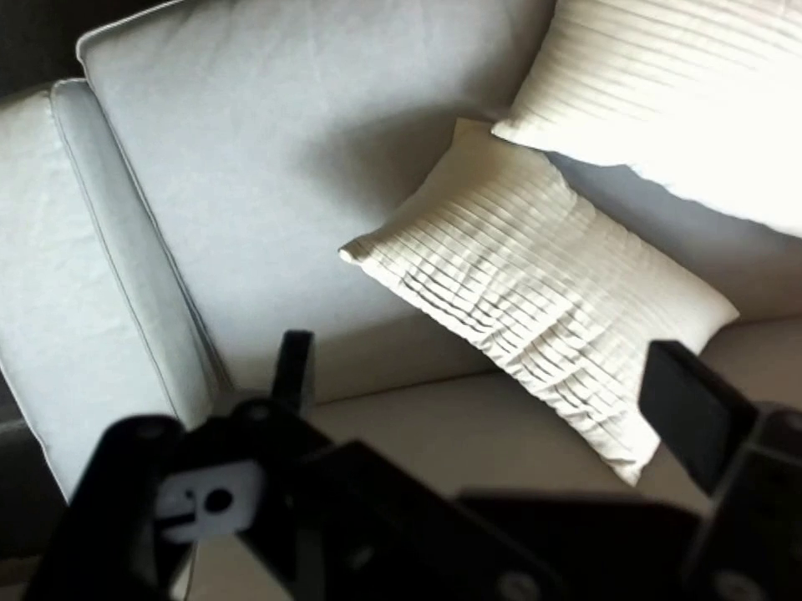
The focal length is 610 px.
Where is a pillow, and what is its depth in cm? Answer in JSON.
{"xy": [498, 251], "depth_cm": 67.0}
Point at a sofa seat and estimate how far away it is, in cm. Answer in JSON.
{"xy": [475, 436], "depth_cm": 77.3}
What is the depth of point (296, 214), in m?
0.838
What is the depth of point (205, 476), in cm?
11.1
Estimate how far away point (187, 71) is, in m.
0.794
